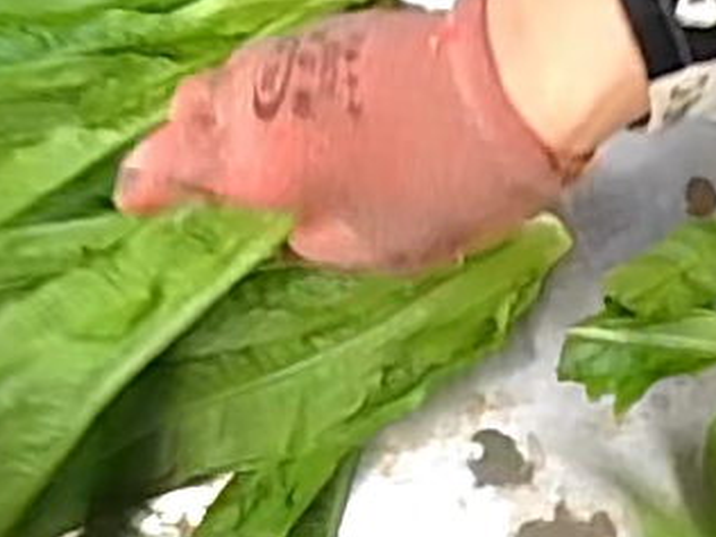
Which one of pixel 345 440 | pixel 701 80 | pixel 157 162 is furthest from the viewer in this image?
pixel 345 440

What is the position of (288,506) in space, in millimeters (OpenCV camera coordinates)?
(-24, 84, 453)

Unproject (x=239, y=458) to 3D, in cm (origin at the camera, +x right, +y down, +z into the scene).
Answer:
(-4.2, 6.8, 46.3)

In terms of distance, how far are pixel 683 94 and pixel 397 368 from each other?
0.517ft

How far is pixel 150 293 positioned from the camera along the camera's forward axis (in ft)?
1.366

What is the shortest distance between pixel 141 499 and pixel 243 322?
0.271ft

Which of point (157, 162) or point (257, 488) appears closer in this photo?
point (157, 162)

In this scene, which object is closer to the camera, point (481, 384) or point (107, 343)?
point (107, 343)

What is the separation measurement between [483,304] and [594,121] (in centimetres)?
12.2

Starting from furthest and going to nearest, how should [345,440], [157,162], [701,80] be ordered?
[345,440], [157,162], [701,80]

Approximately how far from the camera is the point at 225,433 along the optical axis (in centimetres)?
46.3

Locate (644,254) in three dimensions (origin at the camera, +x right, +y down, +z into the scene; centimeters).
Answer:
(10.9, -0.5, 47.4)

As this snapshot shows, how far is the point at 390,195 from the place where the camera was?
36.3 cm

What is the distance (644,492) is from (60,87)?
25.4cm

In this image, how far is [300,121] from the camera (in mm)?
363

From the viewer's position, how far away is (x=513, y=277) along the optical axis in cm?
46.0

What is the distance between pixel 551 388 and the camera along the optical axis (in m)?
0.477

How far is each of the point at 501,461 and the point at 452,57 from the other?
18.0cm

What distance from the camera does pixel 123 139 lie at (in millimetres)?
450

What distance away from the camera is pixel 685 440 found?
46.5 centimetres

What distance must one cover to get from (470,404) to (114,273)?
14.2cm

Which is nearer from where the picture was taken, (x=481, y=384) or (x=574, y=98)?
(x=574, y=98)

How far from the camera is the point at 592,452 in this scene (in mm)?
469
